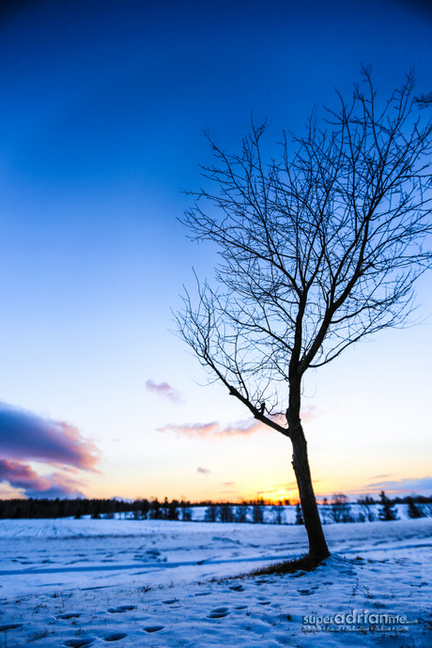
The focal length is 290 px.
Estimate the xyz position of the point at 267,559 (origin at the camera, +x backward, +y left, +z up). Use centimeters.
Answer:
(-1403, -244, -1122)

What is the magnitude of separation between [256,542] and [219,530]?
16853mm

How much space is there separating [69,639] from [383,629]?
312 centimetres

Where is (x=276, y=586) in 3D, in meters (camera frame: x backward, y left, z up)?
(-5.05, -1.04, -4.51)

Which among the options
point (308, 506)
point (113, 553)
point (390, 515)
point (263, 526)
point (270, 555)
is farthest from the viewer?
point (390, 515)

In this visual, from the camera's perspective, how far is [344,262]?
6.47m

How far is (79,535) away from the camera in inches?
1218

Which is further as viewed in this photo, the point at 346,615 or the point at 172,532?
the point at 172,532

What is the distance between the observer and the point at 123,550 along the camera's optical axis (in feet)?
66.9

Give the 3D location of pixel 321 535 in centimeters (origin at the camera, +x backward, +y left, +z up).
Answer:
(-659, -237, -475)

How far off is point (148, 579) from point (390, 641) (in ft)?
33.6

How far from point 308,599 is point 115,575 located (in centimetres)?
1189

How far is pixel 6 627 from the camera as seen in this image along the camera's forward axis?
3.46 metres

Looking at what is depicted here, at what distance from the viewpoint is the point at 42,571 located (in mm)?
13578

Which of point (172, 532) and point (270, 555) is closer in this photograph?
point (270, 555)

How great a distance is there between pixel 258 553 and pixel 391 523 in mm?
29417

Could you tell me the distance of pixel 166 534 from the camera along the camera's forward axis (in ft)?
103

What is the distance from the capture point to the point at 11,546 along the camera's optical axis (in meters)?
22.4

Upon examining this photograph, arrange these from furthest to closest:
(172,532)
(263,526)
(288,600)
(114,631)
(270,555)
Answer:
(263,526) > (172,532) > (270,555) > (288,600) > (114,631)

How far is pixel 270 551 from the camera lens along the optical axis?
1712 centimetres

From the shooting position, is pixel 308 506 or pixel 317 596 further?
pixel 308 506

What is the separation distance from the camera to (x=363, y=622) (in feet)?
10.0

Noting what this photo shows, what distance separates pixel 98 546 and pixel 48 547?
3692mm
